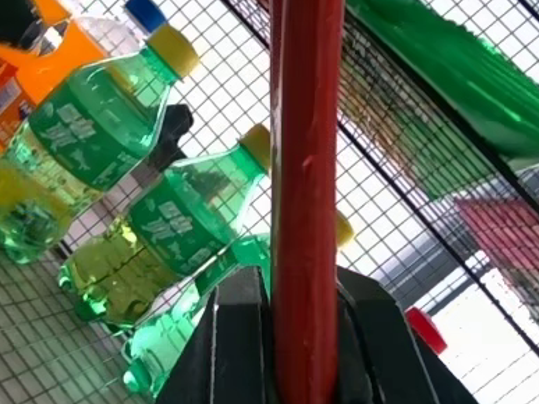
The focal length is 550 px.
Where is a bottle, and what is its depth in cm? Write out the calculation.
Location: (92, 128)
Opposite edges: (42, 102), (118, 179)
Size in the image = √((118 - 42)² + (179 - 102)²) = 108 px
Physical size ≈ 5.7 cm
Distance = focal length × physical size / size in the image = 550 × 5.7 / 108 = 29.0 cm
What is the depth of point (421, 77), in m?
0.169
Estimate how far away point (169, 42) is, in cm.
30.0
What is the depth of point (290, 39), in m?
0.063
